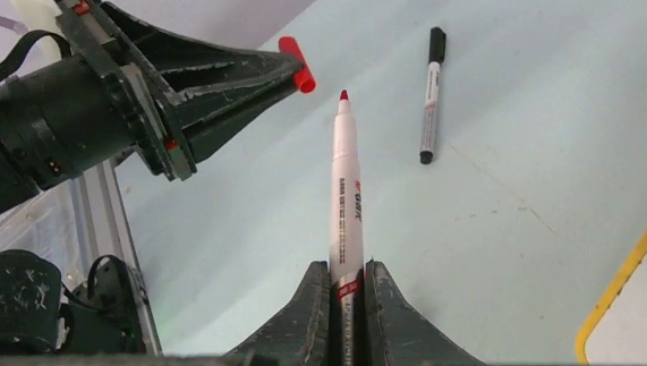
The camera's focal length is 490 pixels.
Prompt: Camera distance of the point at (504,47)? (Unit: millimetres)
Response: 411 millimetres

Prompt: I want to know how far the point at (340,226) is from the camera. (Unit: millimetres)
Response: 146 millimetres

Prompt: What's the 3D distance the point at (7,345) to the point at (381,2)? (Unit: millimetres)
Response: 447 millimetres

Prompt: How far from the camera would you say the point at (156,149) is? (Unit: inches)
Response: 10.5 inches

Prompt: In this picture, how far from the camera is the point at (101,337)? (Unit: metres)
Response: 0.412 metres

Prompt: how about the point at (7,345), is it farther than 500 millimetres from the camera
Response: no

